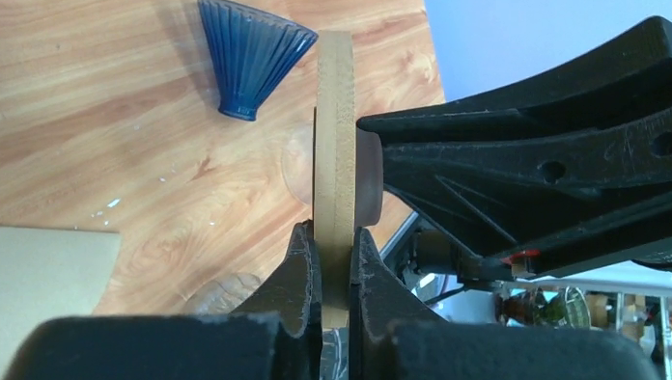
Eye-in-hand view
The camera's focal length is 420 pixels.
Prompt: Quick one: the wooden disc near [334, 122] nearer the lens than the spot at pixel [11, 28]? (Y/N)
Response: Y

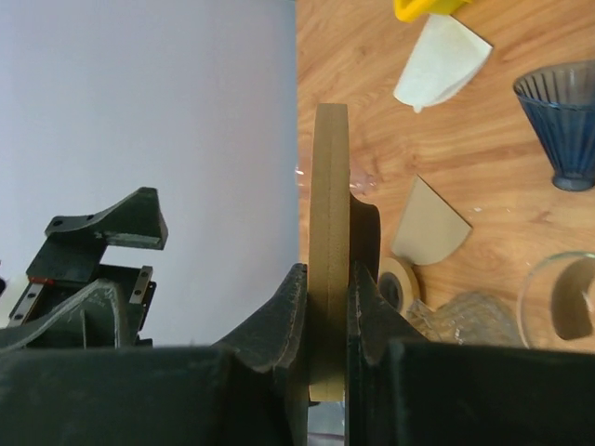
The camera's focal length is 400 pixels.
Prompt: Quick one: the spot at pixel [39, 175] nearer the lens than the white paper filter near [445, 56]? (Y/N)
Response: N

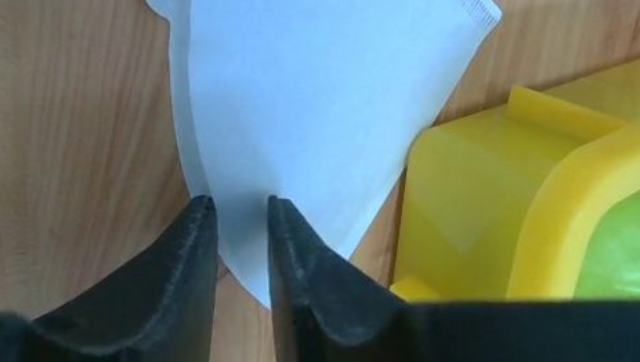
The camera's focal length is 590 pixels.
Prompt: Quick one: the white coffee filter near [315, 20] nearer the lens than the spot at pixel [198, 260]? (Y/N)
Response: N

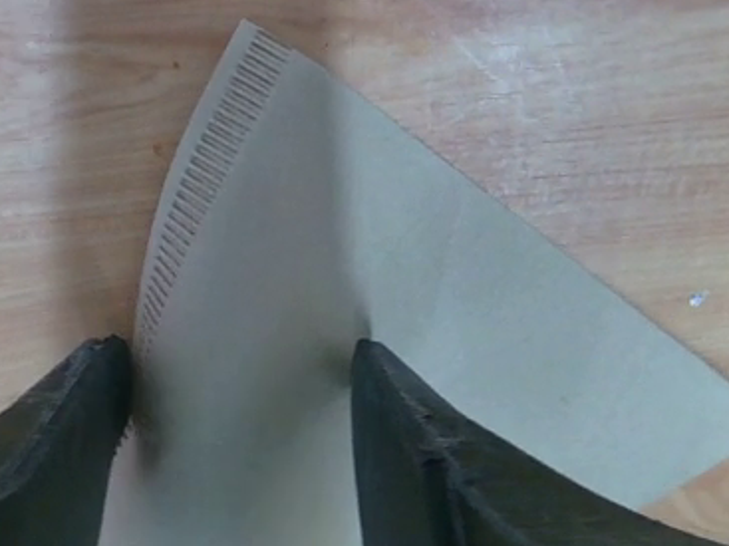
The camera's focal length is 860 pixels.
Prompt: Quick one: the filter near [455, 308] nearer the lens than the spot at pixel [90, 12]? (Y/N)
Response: N

